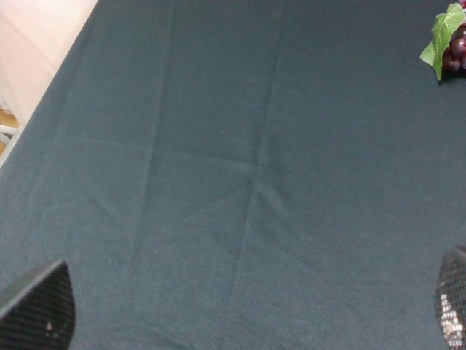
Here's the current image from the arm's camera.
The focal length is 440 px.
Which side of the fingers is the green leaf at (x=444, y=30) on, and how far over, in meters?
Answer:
right by 0.213 metres
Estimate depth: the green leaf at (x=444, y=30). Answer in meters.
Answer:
0.461 metres
